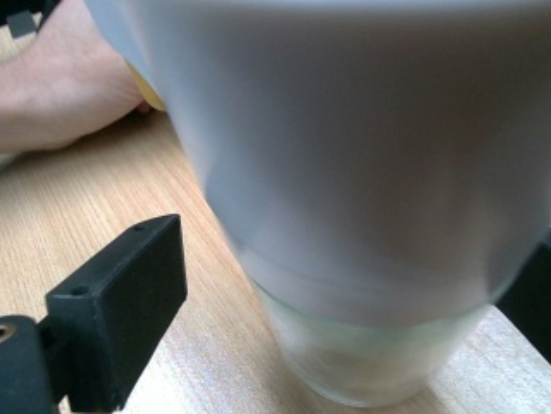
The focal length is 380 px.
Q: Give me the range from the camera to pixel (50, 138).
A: approximately 19.9 cm
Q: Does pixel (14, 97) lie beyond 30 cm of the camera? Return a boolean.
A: false
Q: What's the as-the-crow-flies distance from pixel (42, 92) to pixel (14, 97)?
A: approximately 1.2 cm
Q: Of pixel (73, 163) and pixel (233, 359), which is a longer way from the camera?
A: pixel (73, 163)
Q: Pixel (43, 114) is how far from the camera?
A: approximately 18.9 cm
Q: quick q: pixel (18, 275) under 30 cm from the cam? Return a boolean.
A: true
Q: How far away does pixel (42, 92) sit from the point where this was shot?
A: approximately 18.5 cm
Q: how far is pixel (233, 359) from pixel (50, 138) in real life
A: approximately 15.2 cm
